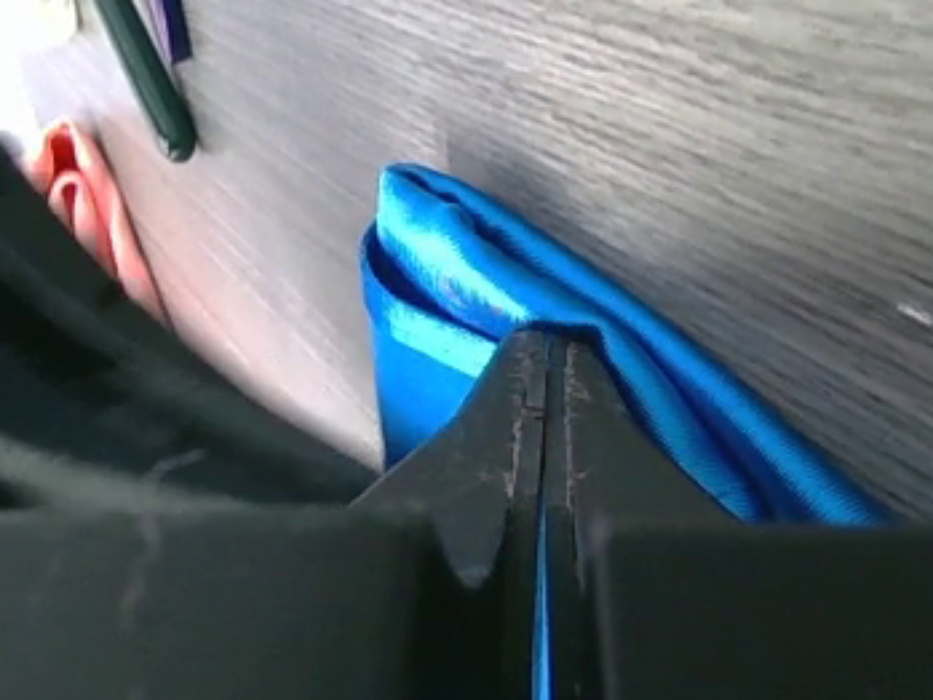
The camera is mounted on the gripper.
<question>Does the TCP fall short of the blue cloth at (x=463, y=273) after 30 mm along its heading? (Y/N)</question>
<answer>N</answer>
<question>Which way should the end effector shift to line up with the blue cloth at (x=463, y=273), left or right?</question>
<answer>left</answer>
